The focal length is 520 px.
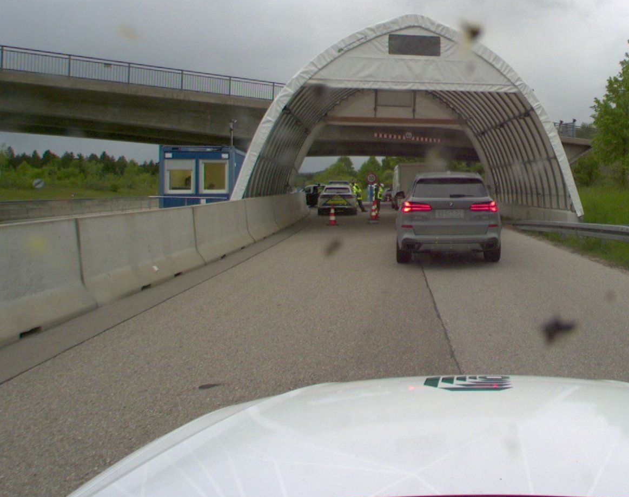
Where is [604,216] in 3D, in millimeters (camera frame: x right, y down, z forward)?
(8615, -816, 14114)

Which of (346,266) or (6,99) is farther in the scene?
(6,99)

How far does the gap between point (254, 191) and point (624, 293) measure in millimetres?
13845

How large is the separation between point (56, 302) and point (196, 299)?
148cm

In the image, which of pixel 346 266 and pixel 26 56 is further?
pixel 26 56

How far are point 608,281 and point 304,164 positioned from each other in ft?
64.7

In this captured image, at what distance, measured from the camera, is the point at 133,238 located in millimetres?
8977

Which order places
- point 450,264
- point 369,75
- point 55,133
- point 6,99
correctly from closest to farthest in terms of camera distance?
1. point 450,264
2. point 369,75
3. point 6,99
4. point 55,133

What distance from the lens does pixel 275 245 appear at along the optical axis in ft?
45.2

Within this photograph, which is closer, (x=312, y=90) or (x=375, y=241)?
(x=375, y=241)

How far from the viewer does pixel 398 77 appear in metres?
15.5

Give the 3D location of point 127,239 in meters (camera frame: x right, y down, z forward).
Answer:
(-2.58, -0.19, 8.84)

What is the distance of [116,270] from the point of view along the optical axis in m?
8.52

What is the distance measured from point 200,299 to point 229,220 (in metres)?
5.59

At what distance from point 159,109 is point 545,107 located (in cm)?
2362

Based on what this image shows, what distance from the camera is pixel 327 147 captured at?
137 feet

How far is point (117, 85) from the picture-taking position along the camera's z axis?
29.8 metres

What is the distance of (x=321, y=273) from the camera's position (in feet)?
30.1

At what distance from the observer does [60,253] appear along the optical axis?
7372mm

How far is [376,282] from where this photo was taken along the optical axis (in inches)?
322

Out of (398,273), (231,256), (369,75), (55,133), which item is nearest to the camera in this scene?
(398,273)

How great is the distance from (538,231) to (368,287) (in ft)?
29.5

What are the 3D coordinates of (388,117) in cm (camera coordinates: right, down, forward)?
(367, -631, 2541)
